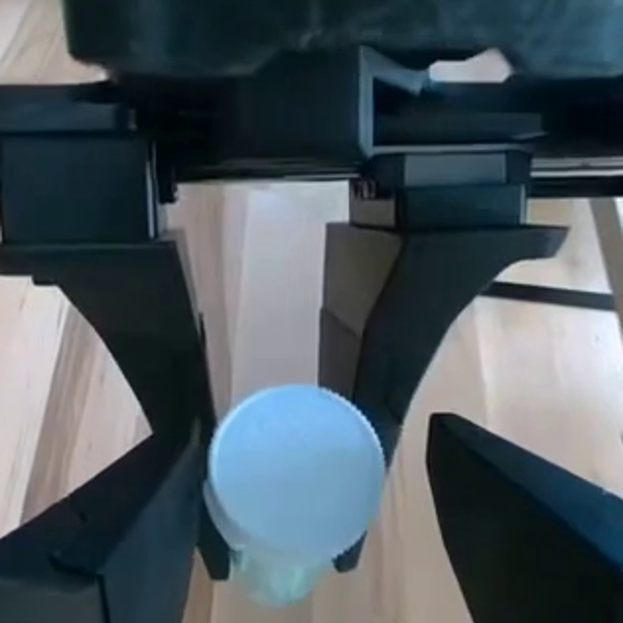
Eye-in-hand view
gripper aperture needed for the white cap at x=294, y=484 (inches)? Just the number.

1.0

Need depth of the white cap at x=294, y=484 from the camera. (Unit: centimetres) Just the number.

9.1

